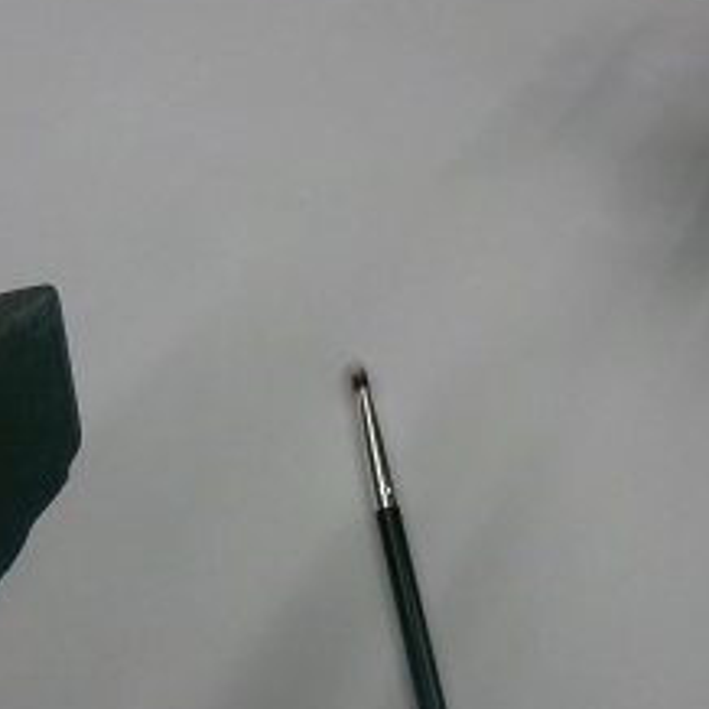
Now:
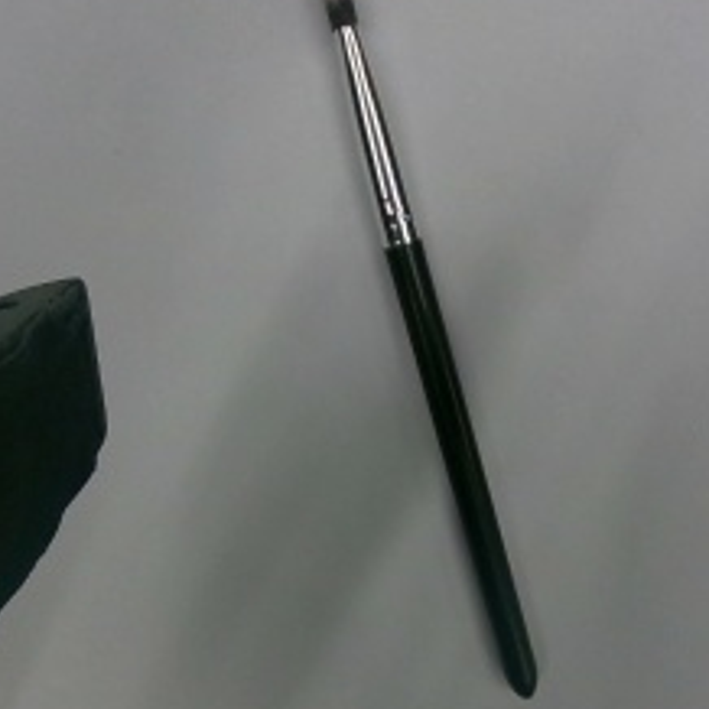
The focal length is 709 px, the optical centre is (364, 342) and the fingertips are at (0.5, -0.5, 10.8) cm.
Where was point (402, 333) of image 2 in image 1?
[383, 566]
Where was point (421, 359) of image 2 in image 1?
[395, 584]
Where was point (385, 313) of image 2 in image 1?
[372, 553]
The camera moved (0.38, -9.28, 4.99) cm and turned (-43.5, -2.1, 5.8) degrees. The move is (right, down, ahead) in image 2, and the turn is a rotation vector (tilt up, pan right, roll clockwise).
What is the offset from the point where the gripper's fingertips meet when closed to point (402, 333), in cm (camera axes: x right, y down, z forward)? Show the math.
Same point in image 1: (383, 566)
Lens distortion: small
Corrected for the turn = (383, 566) rotated by (43.5, 2.1, -5.8) degrees = (407, -7)
Shift in y = -7 - 333 = -340 px
Pixels from centre = -7 - 342 = -349 px
Depth = (focal length * move down - pixels from centre * move ahead) / shift = (709 * (-9.28) - (-349) * 4.99) / (-340) = (-6579.52 - (-1741.51)) / (-340) = -4838.01 / (-340) = 14.2 cm
Right of the camera = (x - centre x) * depth / focal length = (402 - 364) * 14.2 / 709 = 0.8 cm
Down from the camera = (y - centre y) * depth / focal length = (333 - 342) * 14.2 / 709 = -0.2 cm
Offset = (right, down, depth) - fingertips = (0.8, -0.2, 14.2) - (0.5, -0.5, 10.8) = (0.3, 0.3, 3.4) cm
Between the fingers? no
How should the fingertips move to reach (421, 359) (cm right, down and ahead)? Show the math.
Same point in image 1: (395, 584)
Lens distortion: small
Corrected for the turn = (395, 584) rotated by (43.5, 2.1, -5.8) degrees = (420, 11)
Shift in y = 11 - 359 = -348 px
Pixels from centre = 11 - 342 = -331 px
Depth = (focal length * move down - pixels from centre * move ahead) / shift = (709 * (-9.28) - (-331) * 4.99) / (-348) = (-6579.52 - (-1651.69)) / (-348) = -4927.83 / (-348) = 14.2 cm
Right of the camera = (x - centre x) * depth / focal length = (421 - 364) * 14.2 / 709 = 1.1 cm
Down from the camera = (y - centre y) * depth / focal length = (359 - 342) * 14.2 / 709 = 0.3 cm
Offset = (right, down, depth) - fingertips = (1.1, 0.3, 14.2) - (0.5, -0.5, 10.8) = (0.6, 0.8, 3.4) cm
Between the fingers? no
